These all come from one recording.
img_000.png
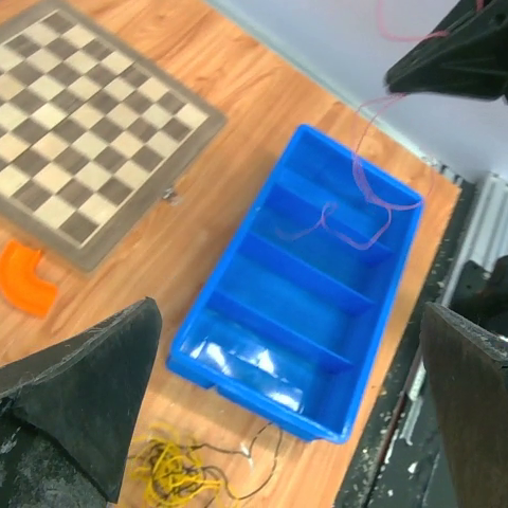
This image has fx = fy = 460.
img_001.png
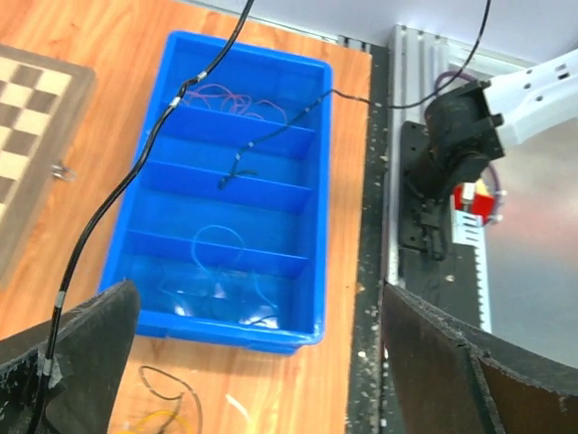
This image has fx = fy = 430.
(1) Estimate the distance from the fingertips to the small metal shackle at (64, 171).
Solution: 16.6 inches
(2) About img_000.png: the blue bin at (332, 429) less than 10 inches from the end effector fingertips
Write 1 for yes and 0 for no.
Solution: 0
